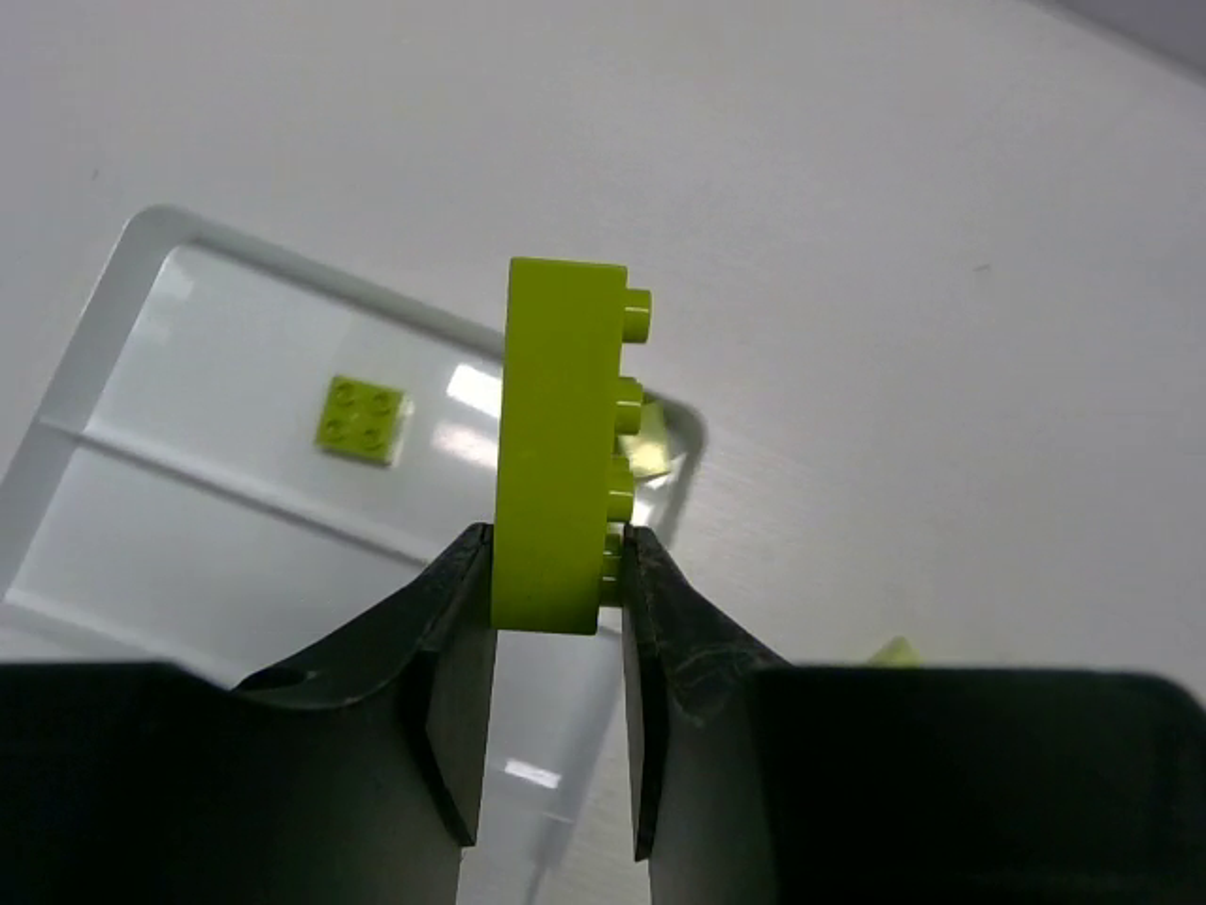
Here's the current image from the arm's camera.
Calculate the distance from the white tray at (x=191, y=361) to the green brick at (x=562, y=444). (in inches) Round it. Reply in plain English. -> Straight line: 11 inches.
Compared to 2 inches, is the green brick wider? Answer yes or no. -> No.
The green brick is how far from the camera (inches)? Round it. Reply in plain English. -> 5 inches from the camera.
